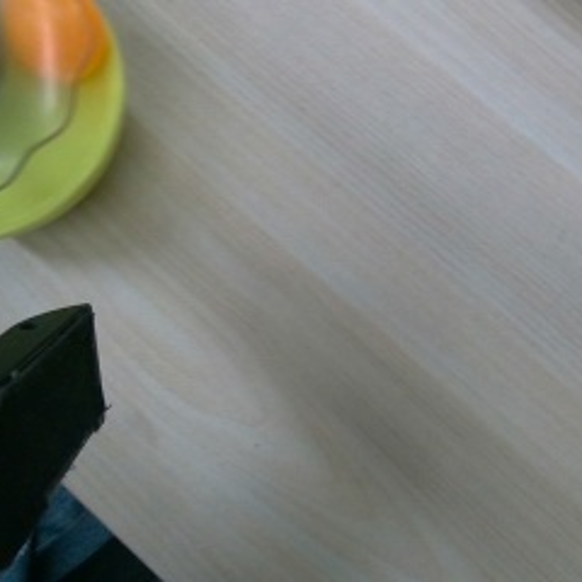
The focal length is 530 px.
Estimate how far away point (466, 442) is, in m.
0.168
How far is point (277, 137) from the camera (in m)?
0.179
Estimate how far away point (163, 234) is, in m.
0.179
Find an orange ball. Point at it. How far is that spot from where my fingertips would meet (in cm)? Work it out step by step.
Where the fingertips would meet: pixel (344, 321), depth ≈ 11.2 cm
Orange ball: pixel (54, 30), depth ≈ 13.5 cm
Ahead = object depth - fingertip depth = 13.5 - 11.2 = 2.3 cm
Right of the fingertips ≈ -7.3 cm
Down from the fingertips ≈ -7.3 cm
Straight-line distance = √(ahead² + right² + down²) = √(2.3² + (-7.3)² + (-7.3)²) = 10.6 cm
